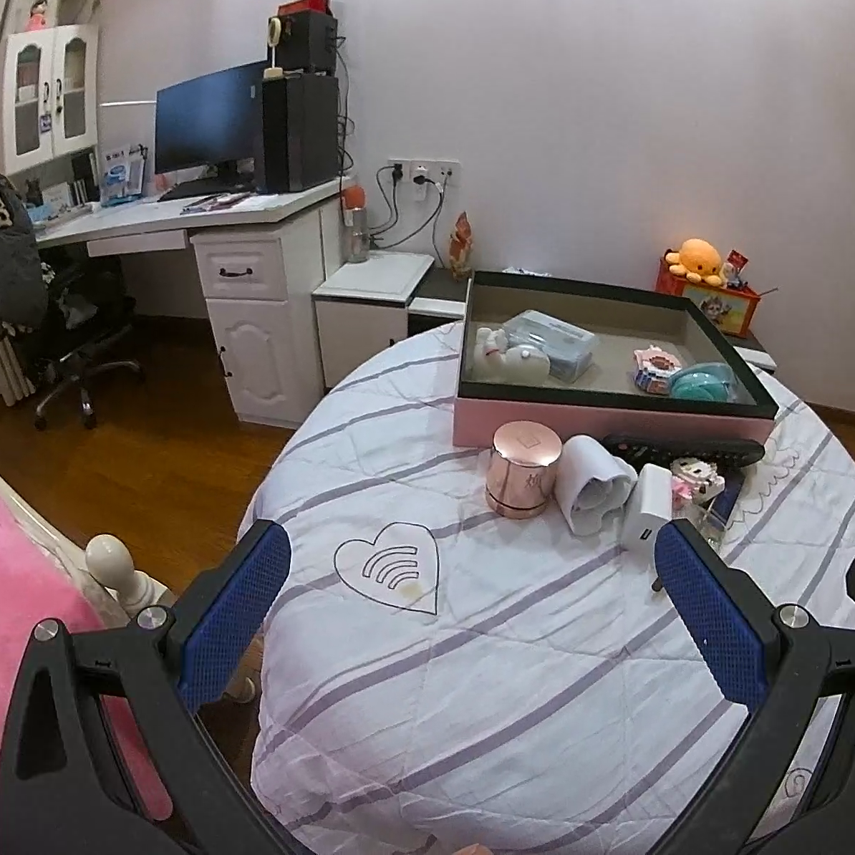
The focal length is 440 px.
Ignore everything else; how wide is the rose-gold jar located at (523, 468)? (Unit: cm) 4.2 cm
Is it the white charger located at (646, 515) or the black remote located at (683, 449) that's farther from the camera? the black remote
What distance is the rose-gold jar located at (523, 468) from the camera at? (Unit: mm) 263 mm
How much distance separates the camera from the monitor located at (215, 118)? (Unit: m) 1.127 m
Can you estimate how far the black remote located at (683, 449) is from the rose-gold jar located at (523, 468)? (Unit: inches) 5.5 in
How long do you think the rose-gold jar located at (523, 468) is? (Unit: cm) 6.5 cm
